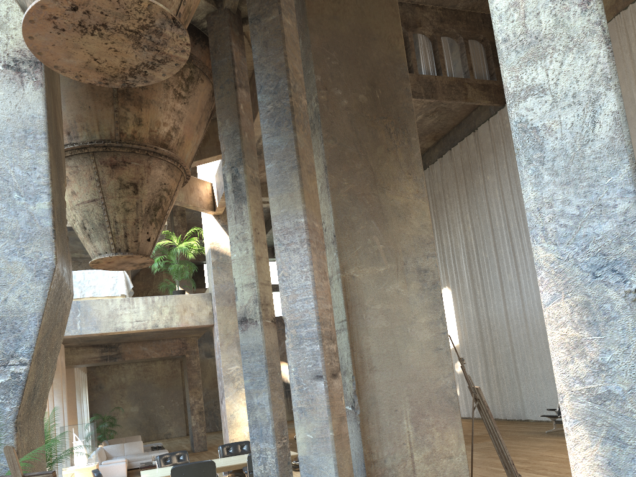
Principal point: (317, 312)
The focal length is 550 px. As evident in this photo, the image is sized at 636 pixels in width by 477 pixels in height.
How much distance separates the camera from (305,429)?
4.24 metres

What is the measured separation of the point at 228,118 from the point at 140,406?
22.4m

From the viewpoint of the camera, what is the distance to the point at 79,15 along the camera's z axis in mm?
2642

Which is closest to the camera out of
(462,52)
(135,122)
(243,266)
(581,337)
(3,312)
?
(581,337)

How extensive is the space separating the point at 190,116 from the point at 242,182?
167cm

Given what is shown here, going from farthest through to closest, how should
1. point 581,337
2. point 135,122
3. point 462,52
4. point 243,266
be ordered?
1. point 462,52
2. point 135,122
3. point 243,266
4. point 581,337

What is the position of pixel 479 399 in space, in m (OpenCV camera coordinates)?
(1.69, 0.92, 5.72)

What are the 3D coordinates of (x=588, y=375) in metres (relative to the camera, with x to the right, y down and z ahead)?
(0.81, 0.19, 1.64)

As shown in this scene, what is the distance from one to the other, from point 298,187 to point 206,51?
3.82 metres

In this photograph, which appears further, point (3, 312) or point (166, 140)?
point (166, 140)

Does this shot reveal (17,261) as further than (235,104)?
No

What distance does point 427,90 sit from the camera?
14429 millimetres

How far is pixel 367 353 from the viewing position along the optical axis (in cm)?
518

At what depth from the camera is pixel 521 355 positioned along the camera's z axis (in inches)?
594

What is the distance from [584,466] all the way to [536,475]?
7.35 m

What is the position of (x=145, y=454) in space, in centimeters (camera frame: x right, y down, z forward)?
(-490, 405, 1551)

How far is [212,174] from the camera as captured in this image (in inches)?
478

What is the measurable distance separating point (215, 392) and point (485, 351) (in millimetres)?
15529

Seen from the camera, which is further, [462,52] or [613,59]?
[462,52]

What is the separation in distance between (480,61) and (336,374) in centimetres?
1433

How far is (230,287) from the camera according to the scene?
38.9 feet

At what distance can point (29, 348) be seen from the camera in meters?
4.07

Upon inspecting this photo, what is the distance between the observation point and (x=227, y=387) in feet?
37.7
